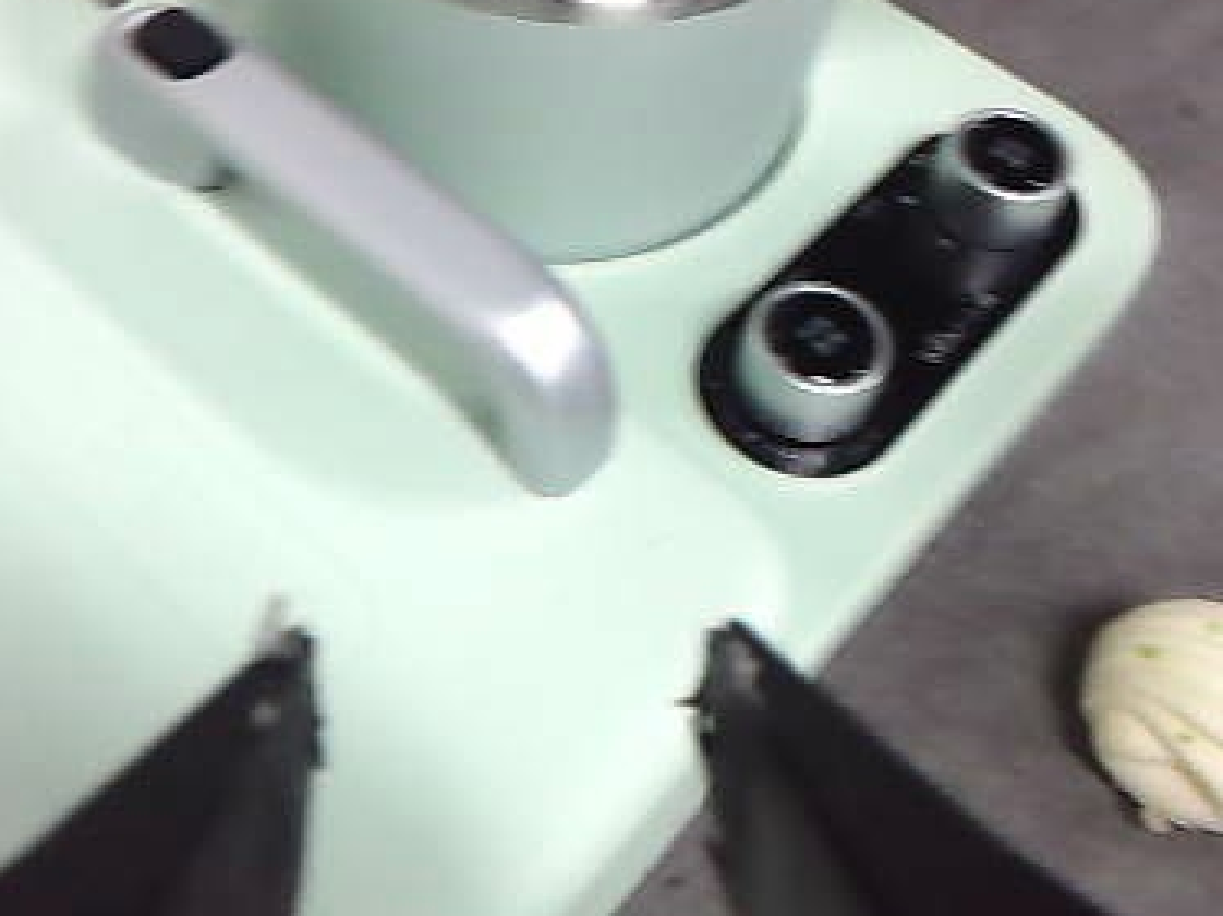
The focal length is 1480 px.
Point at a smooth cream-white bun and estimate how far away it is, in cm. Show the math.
Pixel: (1214, 718)
Edge pixels: (1216, 603), (1216, 832)
Size in pixels = 832 − 603 = 229 px
Actual size ≈ 5.2 cm
Depth = focal length × actual size ÷ size in pixels = 1480 × 5.2 ÷ 229 = 33.6 cm
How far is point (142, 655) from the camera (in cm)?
26.6
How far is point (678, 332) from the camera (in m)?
0.36
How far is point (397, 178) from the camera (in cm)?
28.9
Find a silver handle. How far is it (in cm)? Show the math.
Pixel: (197, 106)
Edge pixels: (108, 22), (609, 437)
Size in pixels = √((609 − 108)² + (437 − 22)²) = 651 px
Actual size ≈ 13.7 cm
Depth = focal length × actual size ÷ size in pixels = 1480 × 13.7 ÷ 651 = 31.1 cm
